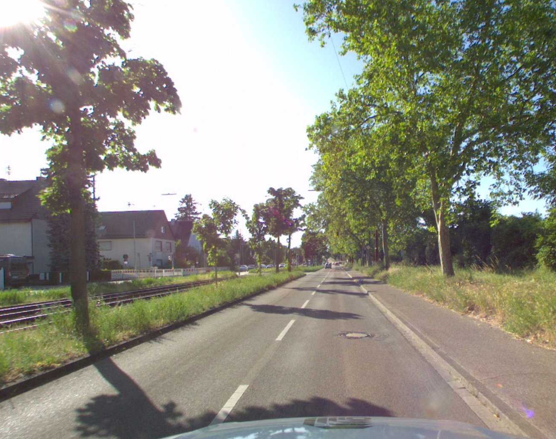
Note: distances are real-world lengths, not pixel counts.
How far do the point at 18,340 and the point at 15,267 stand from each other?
3176 centimetres

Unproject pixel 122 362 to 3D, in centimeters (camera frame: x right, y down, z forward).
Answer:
(-241, 225, 672)

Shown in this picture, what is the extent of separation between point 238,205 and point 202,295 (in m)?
5.75

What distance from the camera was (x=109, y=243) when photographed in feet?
239

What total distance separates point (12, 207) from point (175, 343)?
45.7m

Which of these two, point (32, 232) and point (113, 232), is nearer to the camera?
point (32, 232)

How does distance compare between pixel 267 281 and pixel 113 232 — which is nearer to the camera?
pixel 267 281

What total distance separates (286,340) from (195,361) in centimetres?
204

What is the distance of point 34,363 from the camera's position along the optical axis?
6.08 m

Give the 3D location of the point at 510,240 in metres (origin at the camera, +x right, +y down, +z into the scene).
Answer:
(13.29, 1.15, 21.99)

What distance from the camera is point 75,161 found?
9.66 metres

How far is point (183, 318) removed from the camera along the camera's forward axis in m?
10.8

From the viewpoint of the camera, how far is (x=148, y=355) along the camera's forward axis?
7.19 metres

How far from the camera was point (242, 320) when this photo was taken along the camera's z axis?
1105cm

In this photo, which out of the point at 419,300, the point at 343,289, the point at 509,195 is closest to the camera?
the point at 419,300

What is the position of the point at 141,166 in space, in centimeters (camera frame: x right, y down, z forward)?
(-336, -127, 1124)

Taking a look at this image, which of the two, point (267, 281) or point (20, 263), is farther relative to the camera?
point (20, 263)

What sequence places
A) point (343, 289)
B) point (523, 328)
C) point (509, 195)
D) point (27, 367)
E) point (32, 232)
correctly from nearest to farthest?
point (27, 367)
point (523, 328)
point (509, 195)
point (343, 289)
point (32, 232)

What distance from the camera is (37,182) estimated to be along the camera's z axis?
49718 millimetres

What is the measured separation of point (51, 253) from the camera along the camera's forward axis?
4405 cm

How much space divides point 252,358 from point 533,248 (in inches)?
801

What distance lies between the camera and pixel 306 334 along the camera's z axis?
866cm

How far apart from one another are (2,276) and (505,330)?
35539 mm
